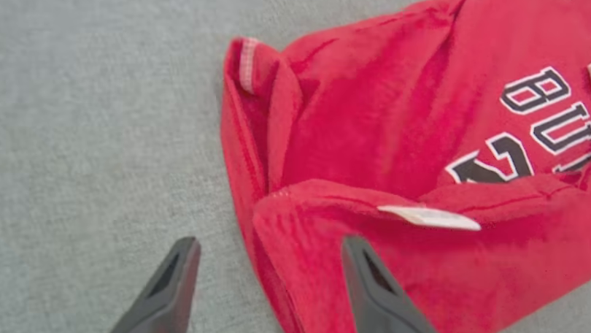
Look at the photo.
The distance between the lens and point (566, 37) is 0.297 m.
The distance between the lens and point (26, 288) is 0.133 m.
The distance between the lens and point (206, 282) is 0.156 m.
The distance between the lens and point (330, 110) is 0.198 m.
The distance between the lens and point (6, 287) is 0.131 m.
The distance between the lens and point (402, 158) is 0.207 m.
